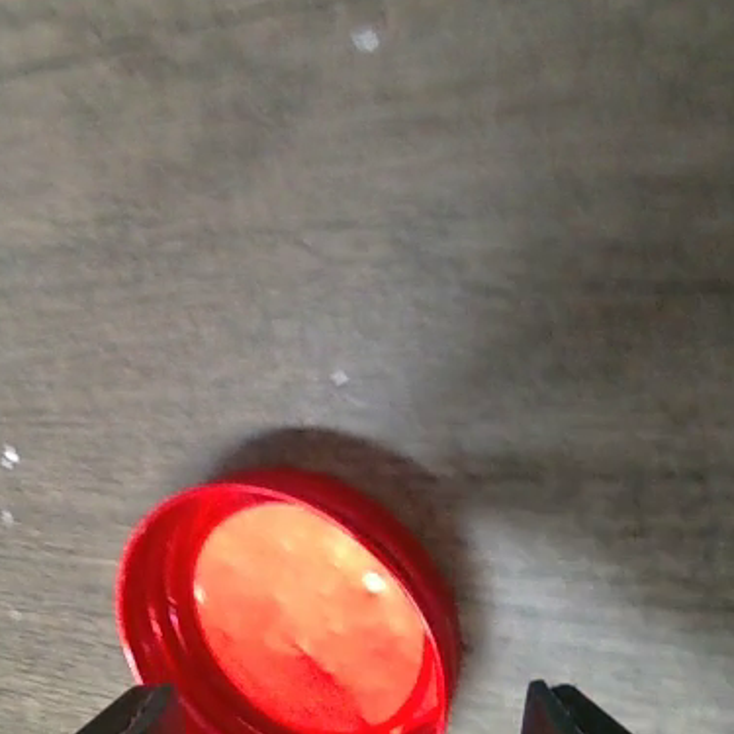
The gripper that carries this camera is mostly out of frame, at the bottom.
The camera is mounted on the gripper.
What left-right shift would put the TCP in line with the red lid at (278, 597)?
0.5in left.

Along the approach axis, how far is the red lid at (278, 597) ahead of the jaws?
1.8in.

